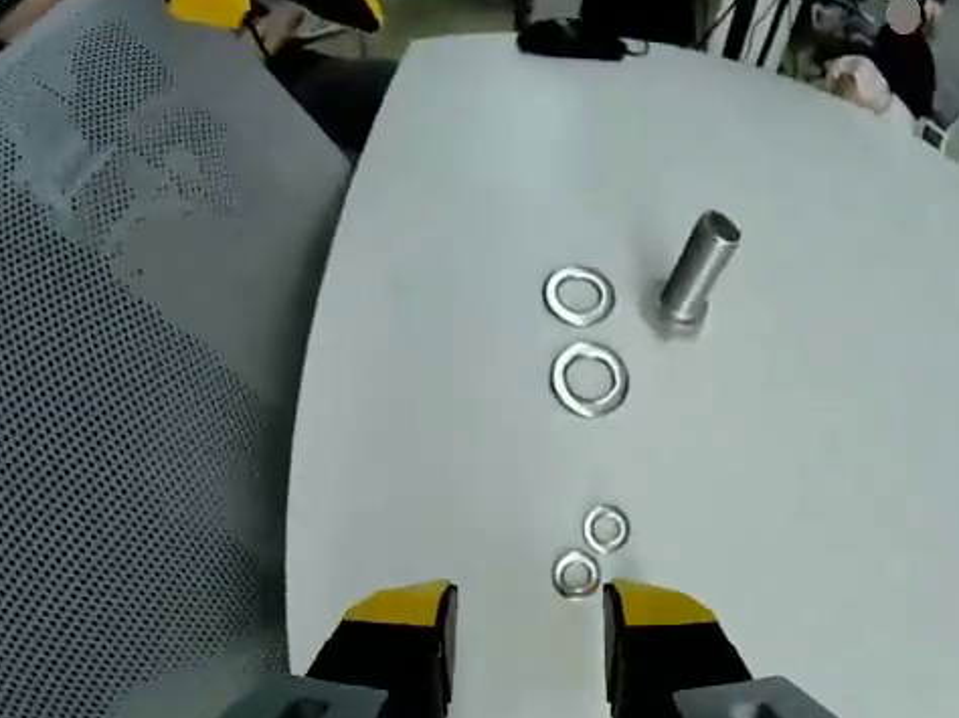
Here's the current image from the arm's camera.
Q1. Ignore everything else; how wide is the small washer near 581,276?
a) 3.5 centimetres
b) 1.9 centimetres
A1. a

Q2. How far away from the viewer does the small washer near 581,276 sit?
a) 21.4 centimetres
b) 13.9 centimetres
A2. a

